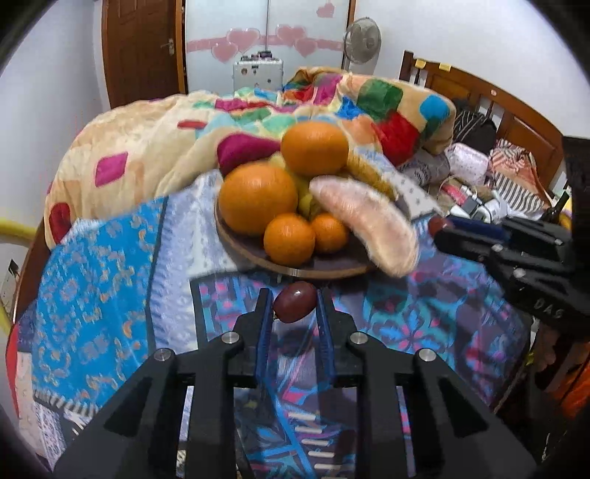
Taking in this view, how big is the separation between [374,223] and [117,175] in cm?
49.1

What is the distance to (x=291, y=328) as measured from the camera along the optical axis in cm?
14.7

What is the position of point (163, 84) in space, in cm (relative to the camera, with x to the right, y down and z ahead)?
(-137.5, -160.0, 166.0)

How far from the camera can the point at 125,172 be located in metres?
0.359

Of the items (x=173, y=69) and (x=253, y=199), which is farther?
(x=173, y=69)

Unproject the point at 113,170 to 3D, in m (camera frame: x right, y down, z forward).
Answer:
(-0.393, -0.146, 0.357)

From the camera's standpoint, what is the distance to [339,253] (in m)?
0.186

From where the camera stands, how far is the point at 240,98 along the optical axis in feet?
2.642

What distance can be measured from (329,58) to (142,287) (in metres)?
2.295

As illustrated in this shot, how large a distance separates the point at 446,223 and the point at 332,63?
2243 mm

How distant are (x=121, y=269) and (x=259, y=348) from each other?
165mm

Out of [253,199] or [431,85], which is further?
[431,85]

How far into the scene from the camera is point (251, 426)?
97 millimetres

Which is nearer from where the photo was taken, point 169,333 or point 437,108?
point 169,333

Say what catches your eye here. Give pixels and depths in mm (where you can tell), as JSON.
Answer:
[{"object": "round wooden plate", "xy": [257, 258], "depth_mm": 163}, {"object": "peeled pomelo segment", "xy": [368, 224], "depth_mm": 157}, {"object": "door", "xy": [144, 48]}, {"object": "bright patchwork blanket", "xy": [221, 122], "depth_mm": 424}, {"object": "dark red grape", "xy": [295, 301], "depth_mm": 116}, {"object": "fan", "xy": [363, 38]}]

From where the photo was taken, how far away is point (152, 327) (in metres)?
0.137

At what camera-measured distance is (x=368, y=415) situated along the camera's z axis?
1.76 inches

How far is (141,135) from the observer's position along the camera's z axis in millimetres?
433
